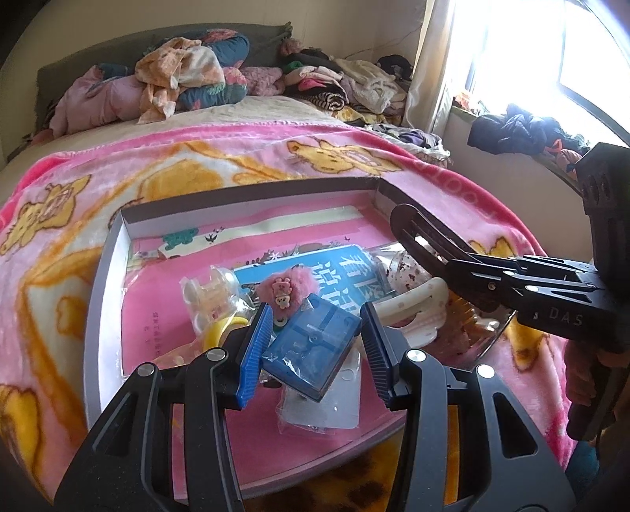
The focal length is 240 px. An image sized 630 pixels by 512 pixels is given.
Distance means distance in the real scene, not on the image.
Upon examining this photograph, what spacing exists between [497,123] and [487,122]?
7.4 cm

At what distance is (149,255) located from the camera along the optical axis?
180 mm

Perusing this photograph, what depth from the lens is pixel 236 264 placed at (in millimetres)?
189

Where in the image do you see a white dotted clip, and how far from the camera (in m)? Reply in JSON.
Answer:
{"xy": [417, 303], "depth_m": 0.136}

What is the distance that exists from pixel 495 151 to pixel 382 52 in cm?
136.8

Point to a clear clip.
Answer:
(205, 292)

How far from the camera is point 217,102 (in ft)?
2.773

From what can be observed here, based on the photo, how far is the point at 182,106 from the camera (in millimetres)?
766

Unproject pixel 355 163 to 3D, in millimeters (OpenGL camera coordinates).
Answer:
(77, 165, -430)

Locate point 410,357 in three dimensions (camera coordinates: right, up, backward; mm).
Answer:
(33, -36, -73)

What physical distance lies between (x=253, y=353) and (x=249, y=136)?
50.9 centimetres

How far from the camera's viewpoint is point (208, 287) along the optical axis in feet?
0.400

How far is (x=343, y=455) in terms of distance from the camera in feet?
0.236

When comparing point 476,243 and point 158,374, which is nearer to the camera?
point 158,374

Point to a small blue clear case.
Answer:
(313, 347)

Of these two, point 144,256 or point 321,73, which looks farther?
point 321,73

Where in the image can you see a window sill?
(461, 114)

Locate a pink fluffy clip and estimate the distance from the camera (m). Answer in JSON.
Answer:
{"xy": [288, 290], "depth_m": 0.141}

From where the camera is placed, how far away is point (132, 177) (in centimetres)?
28.0

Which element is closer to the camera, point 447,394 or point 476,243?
point 447,394

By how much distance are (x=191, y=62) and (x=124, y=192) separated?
2.792 ft

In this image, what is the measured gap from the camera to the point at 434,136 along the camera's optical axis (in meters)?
1.283

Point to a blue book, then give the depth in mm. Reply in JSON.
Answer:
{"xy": [335, 268], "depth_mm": 201}
